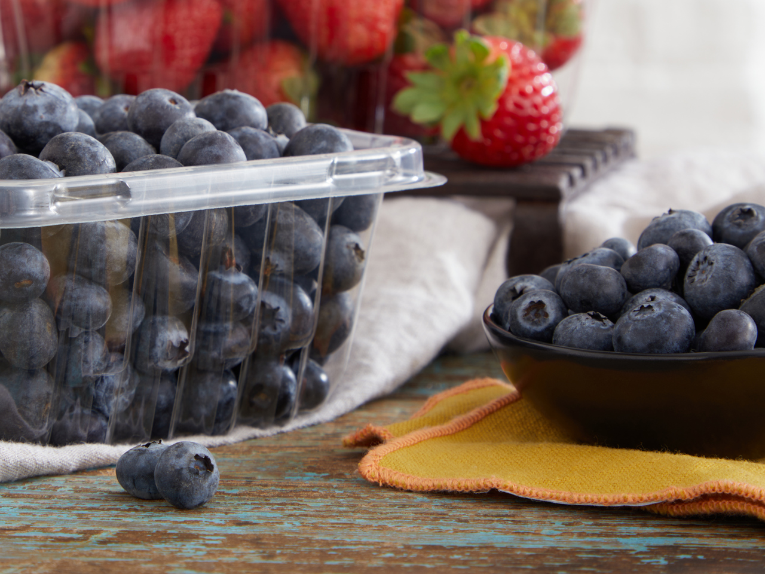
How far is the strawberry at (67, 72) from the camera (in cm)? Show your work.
Edges: (33, 72), (93, 72)
Actual size ≈ 1.9 cm
Apparent size = 93 - 33 = 60 px
Focal length ≈ 2850 px
Distance = focal length * actual size / apparent size = 2850 * 1.9 / 60 = 90.2 cm
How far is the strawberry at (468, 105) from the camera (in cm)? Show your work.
Edges: (393, 99), (560, 100)
Actual size ≈ 5.0 cm
Apparent size = sqrt((560 - 393)^2 + (100 - 99)^2) = 167 px
Distance = focal length * actual size / apparent size = 2850 * 5.0 / 167 = 85.3 cm
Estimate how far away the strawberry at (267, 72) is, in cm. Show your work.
Edges: (218, 72), (317, 90)
Actual size ≈ 3.1 cm
Apparent size = sqrt((317 - 218)^2 + (90 - 72)^2) = 101 px
Distance = focal length * actual size / apparent size = 2850 * 3.1 / 101 = 87.5 cm
